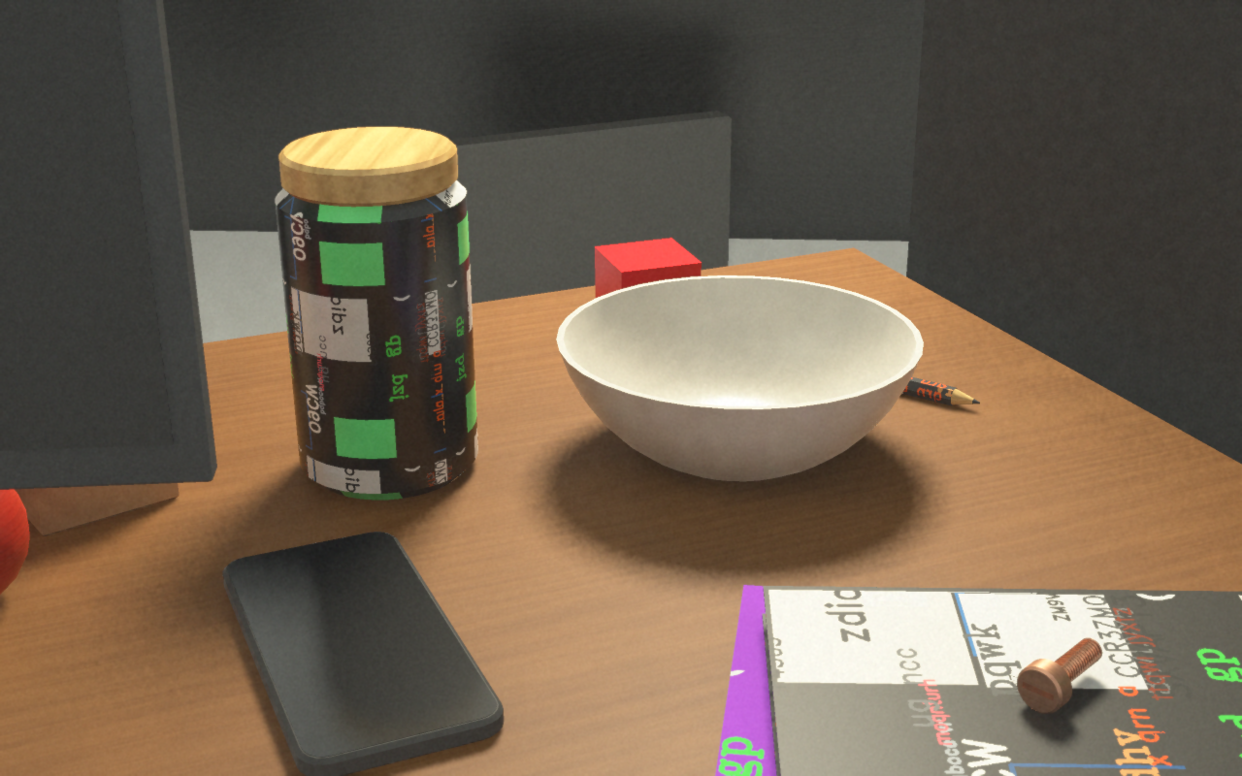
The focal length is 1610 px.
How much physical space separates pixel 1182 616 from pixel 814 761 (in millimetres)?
151

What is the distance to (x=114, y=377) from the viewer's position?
414 mm

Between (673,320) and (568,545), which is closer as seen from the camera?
(568,545)

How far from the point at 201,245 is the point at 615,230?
103.1 cm

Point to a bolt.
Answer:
(1057,677)

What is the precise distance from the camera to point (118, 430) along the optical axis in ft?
1.376

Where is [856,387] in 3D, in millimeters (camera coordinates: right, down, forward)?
(108, 0, 733)

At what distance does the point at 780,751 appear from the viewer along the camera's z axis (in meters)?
0.461

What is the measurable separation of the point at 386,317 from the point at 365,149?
6.9 cm

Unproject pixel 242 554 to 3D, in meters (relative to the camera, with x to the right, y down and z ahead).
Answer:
(-0.150, 0.066, 0.635)

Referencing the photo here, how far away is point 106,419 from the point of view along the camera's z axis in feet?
1.371

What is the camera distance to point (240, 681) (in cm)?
55.2

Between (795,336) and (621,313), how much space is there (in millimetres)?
84

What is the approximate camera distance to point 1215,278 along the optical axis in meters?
0.767

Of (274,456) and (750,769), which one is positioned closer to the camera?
(750,769)

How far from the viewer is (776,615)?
529mm

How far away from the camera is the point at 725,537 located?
2.116 ft

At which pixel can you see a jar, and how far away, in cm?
(378,309), 63.8 cm

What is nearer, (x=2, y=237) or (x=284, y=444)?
(x=2, y=237)
